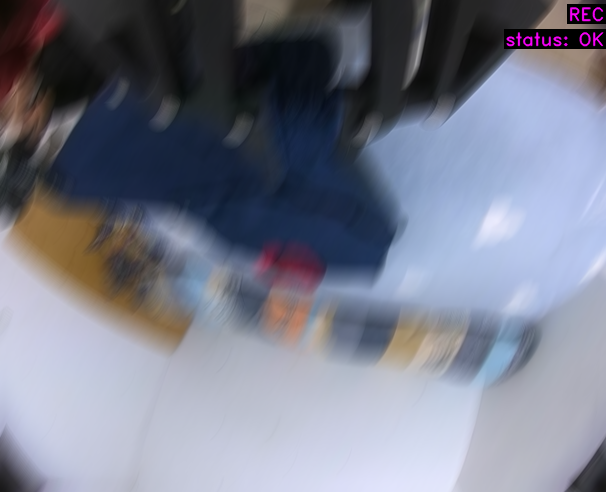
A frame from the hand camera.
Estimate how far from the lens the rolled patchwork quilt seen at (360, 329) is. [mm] The rolled patchwork quilt seen at (360, 329) sits about 779 mm away.
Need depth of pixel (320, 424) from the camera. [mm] I'd say 1012 mm.
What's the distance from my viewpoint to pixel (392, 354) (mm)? Somewhere near 773 mm.
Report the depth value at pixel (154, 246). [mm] Maybe 892 mm.
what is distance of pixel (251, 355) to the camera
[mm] Estimated at 1330 mm.
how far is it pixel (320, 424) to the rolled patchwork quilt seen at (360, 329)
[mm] It's about 703 mm.
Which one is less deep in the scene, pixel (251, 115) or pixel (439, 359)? It's pixel (251, 115).
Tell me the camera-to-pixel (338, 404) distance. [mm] Depth: 1065 mm.
